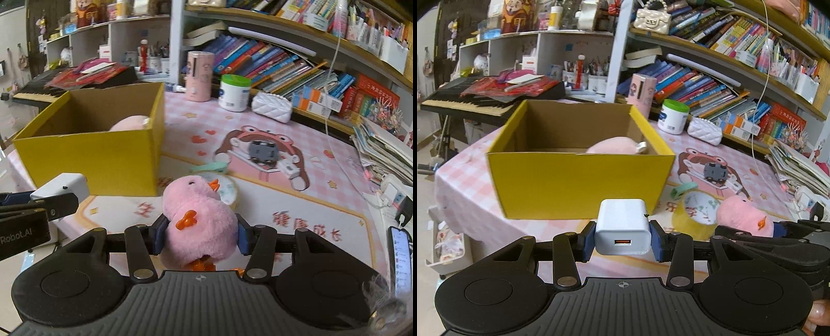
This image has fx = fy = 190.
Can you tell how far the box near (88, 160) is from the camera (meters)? 0.235 m
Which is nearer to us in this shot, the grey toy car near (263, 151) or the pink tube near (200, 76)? the grey toy car
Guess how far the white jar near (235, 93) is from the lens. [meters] 0.525 m
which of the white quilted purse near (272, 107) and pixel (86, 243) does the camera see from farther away the white quilted purse near (272, 107)
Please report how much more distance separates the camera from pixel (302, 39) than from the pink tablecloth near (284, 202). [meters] 0.189 m
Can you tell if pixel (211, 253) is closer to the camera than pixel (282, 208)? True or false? true
